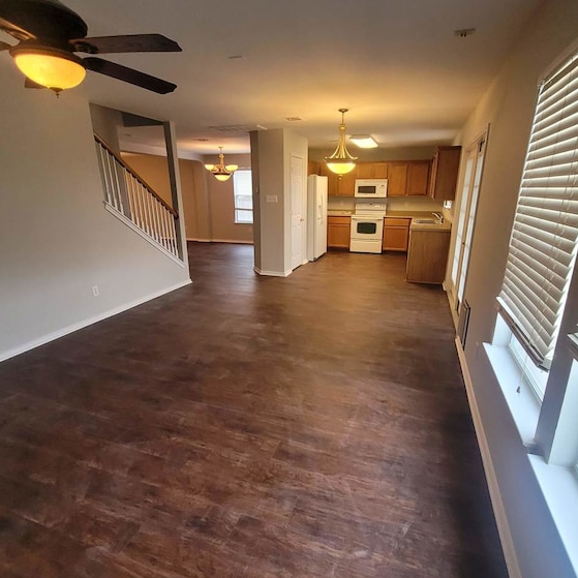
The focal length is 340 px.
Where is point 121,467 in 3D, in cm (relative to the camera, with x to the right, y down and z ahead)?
(-96, 103, 193)

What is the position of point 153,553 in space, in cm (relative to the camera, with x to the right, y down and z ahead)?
(-59, 116, 146)

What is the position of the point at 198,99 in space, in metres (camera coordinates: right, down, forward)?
(-1.02, -2.12, 3.91)

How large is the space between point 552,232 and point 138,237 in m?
4.64

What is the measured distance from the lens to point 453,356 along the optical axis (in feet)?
10.7

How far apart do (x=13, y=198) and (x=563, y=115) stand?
415cm

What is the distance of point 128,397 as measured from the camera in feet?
8.60

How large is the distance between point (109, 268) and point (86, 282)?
369 mm

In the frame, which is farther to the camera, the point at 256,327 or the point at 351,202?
the point at 351,202

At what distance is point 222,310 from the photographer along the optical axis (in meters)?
4.54

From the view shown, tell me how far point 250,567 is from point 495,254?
2323mm

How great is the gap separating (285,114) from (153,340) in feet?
11.0

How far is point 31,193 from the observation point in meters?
3.40

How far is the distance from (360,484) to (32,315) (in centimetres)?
354

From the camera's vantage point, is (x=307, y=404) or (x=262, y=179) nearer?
(x=307, y=404)

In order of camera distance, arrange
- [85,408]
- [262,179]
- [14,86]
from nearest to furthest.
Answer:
[85,408] < [14,86] < [262,179]

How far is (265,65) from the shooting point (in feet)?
9.34

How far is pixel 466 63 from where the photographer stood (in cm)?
275

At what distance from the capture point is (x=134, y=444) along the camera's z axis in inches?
83.6

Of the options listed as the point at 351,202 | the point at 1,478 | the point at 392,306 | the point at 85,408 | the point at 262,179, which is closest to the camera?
the point at 1,478

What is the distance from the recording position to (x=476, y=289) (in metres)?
2.87

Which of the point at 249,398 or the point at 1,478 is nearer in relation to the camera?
the point at 1,478

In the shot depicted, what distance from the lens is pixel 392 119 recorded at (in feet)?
16.3
